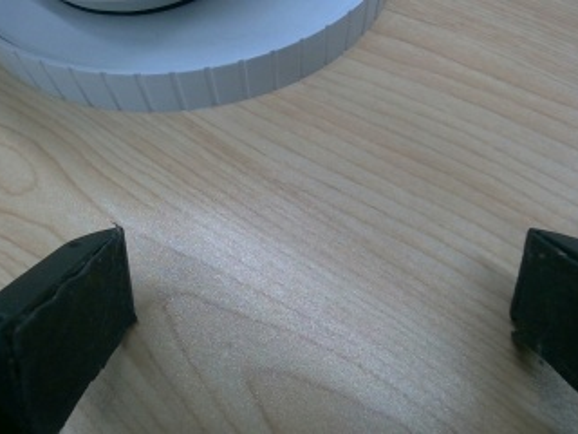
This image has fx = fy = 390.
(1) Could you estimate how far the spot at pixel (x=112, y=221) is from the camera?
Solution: 10.7 cm
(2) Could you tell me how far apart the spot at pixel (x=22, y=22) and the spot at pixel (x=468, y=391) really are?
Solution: 16.6 cm
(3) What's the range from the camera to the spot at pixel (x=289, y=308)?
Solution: 9.7 cm
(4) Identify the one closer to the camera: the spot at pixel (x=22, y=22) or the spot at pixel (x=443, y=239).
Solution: the spot at pixel (x=443, y=239)
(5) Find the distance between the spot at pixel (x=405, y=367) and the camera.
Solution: 9.0 cm
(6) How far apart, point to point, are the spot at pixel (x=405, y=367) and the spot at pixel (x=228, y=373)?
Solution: 4.1 cm
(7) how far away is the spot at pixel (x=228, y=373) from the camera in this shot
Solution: 9.0 cm
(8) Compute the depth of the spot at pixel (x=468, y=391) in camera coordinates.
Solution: 8.8 cm
